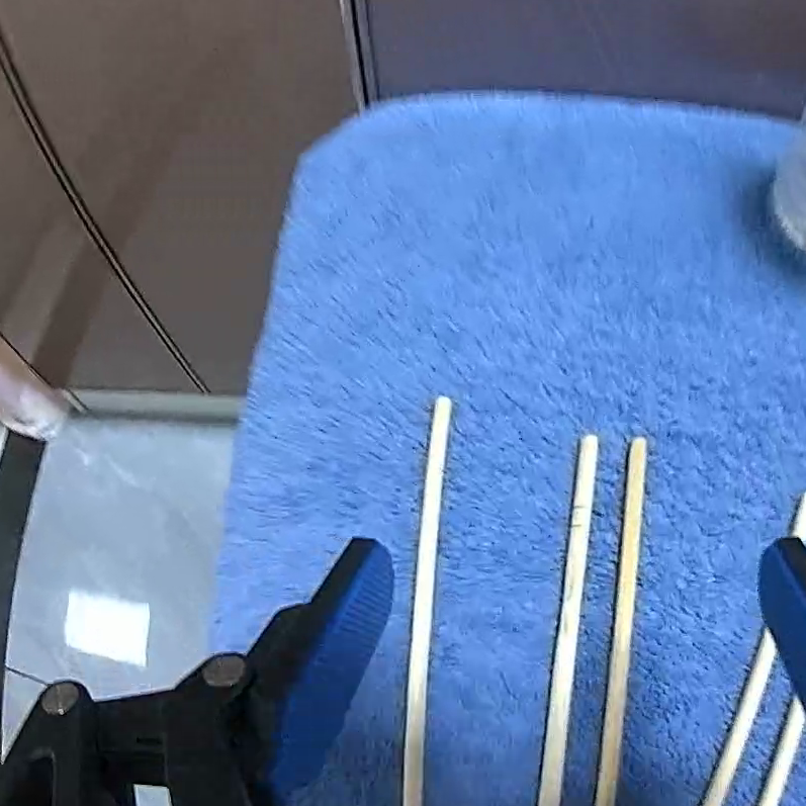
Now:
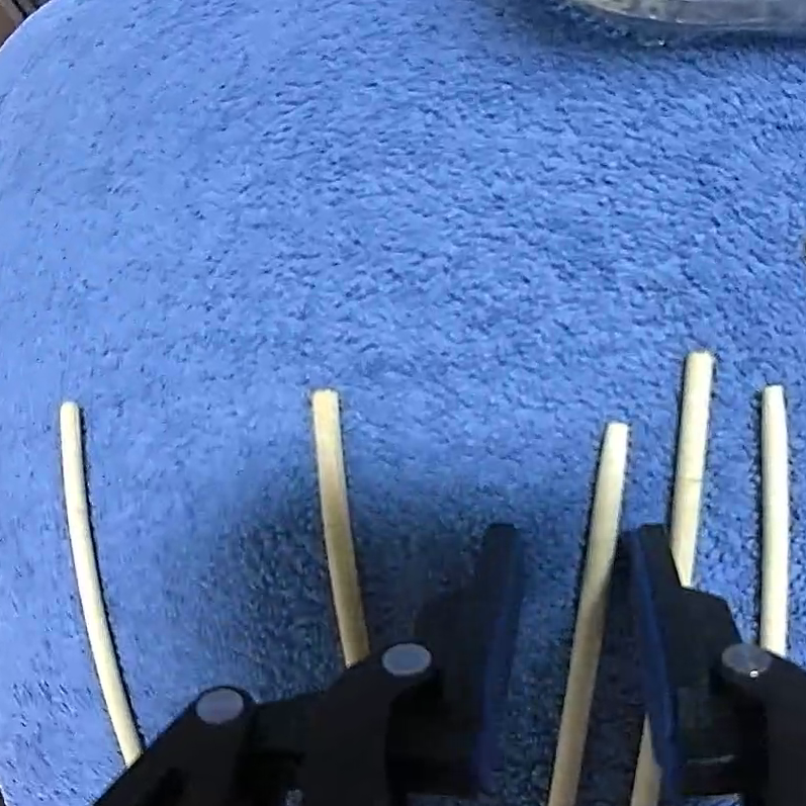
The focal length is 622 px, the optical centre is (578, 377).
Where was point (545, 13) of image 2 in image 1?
[782, 251]
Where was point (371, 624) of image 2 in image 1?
[643, 582]
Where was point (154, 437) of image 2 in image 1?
[510, 439]
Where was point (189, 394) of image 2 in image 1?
[544, 420]
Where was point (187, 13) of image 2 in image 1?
[539, 167]
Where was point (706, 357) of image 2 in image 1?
out of view
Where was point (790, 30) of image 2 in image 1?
out of view
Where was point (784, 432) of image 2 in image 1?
out of view
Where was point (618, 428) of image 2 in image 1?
out of view
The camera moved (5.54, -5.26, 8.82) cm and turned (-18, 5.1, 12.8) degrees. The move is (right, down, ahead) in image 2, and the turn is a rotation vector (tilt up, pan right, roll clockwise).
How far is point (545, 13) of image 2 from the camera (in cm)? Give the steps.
Match in image 1: (782, 251)
Lens distortion: too large to triangulate
Depth by eye ~ 15.5 cm
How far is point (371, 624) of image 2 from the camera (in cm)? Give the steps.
Match in image 1: (643, 582)
Lens distortion: too large to triangulate
Depth by eye ~ 11.7 cm
